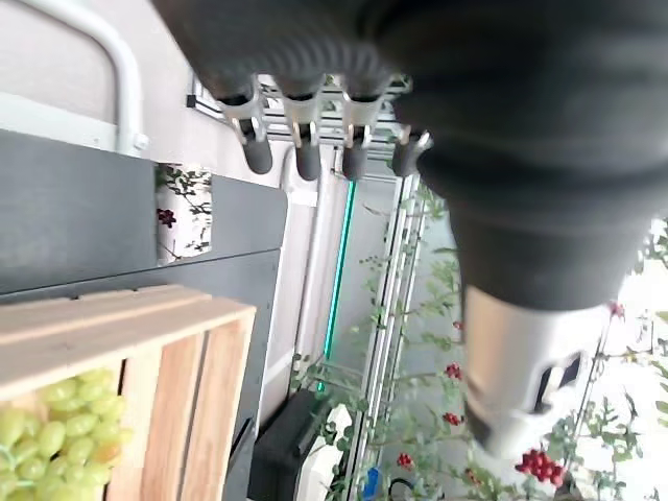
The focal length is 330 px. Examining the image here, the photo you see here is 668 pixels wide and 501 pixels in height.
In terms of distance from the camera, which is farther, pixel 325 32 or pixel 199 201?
pixel 199 201

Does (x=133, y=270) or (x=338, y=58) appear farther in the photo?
(x=133, y=270)

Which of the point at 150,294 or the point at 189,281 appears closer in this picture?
the point at 150,294

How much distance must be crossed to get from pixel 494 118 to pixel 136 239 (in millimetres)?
446

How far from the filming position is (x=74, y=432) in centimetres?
32.6

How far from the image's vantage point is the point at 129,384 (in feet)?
1.313

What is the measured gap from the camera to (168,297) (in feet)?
1.255

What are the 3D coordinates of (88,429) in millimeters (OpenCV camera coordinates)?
(-261, 164, 337)

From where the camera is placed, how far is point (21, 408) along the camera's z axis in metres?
0.297

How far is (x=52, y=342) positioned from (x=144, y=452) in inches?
11.67

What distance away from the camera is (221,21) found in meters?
0.066

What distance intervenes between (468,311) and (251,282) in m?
0.629

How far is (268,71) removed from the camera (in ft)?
0.257

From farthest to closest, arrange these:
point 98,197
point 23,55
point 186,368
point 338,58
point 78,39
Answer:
point 78,39 > point 23,55 > point 186,368 > point 98,197 > point 338,58

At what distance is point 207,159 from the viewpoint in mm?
1100

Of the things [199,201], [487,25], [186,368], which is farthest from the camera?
[199,201]

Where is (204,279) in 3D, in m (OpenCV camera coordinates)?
(-0.221, 0.014, 0.527)

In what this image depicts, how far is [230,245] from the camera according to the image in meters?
0.586

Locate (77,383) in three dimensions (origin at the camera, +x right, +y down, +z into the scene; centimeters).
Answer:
(-26.6, 11.4, 33.0)

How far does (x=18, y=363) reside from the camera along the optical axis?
0.643 feet

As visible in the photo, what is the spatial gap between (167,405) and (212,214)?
0.287 metres

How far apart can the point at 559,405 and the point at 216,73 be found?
115 mm

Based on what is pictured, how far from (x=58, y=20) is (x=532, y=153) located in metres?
0.962
